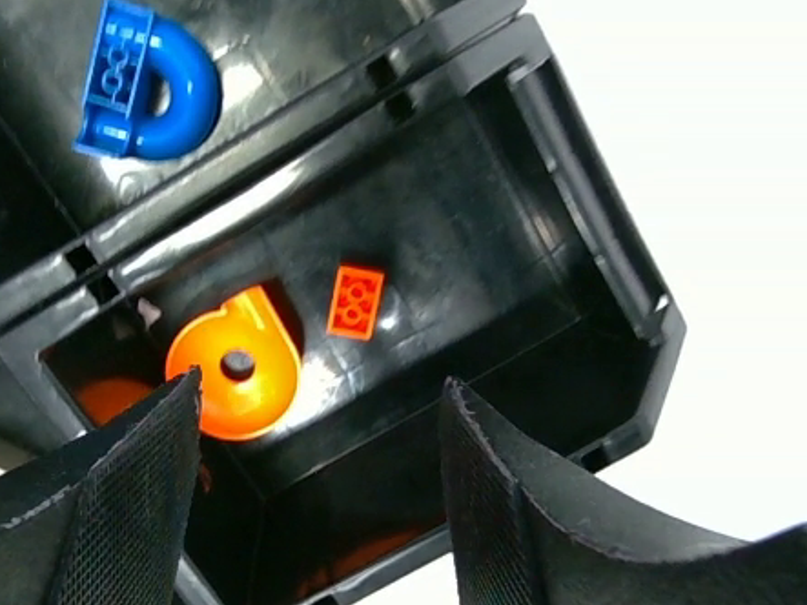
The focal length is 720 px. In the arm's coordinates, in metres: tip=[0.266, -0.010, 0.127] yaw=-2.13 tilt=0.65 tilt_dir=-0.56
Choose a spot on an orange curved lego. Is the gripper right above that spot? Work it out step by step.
Orange curved lego: at (245, 403)
Where the gripper would land: (333, 281)
Gap right in the image ≈ -0.031 m
Gap up in the image ≈ -0.042 m
Image right, in the arm's axes = (cos(yaw), sin(yaw)) = (cos(-2.13), sin(-2.13)) = (-0.531, -0.848)
Image up, in the arm's axes = (-sin(yaw), cos(yaw)) = (0.848, -0.531)
Move = gap right · image right + gap up · image up = -0.031 · (-0.531, -0.848) + (-0.042) · (0.848, -0.531) = (-0.019, 0.049) m
Goal = tip + move = (0.266, -0.010) + (-0.019, 0.049) = (0.247, 0.039) m
Length of the move = √((-0.019)² + 0.049²) = 0.053 m
Lined up (within 0.02 m)? 0.053 ≥ 0.02, so no
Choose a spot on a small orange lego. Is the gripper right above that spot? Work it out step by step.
Small orange lego: at (357, 290)
Where the gripper would land: (333, 281)
Gap right in the image ≈ 0.009 m
Gap up in the image ≈ -0.003 m
Image right, in the arm's axes = (cos(yaw), sin(yaw)) = (cos(-2.13), sin(-2.13)) = (-0.531, -0.848)
Image up, in the arm's axes = (-sin(yaw), cos(yaw)) = (0.848, -0.531)
Move = gap right · image right + gap up · image up = 0.009 · (-0.531, -0.848) + (-0.003) · (0.848, -0.531) = (-0.007, -0.006) m
Goal = tip + move = (0.266, -0.010) + (-0.007, -0.006) = (0.259, -0.016) m
Length of the move = √((-0.007)² + (-0.006)²) = 0.009 m
Lined up (within 0.02 m)? 0.009 < 0.02, so yes
